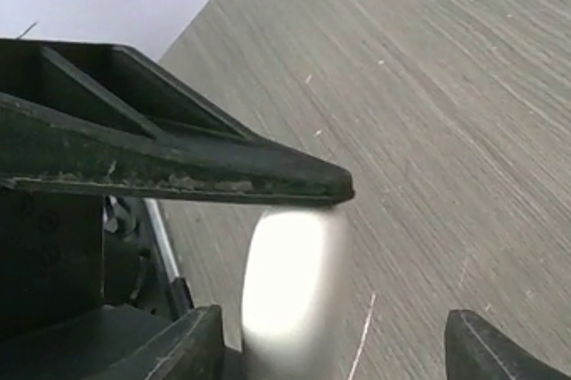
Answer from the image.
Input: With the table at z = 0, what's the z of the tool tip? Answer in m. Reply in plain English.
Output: The tips are 0.178 m up.
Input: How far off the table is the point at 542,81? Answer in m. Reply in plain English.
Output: It's 0.000 m up.
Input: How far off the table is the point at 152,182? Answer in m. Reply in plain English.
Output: It's 0.225 m up.
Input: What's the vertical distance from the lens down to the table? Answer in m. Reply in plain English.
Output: It's 0.288 m up.
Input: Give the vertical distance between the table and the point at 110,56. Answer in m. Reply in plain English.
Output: It's 0.223 m up.
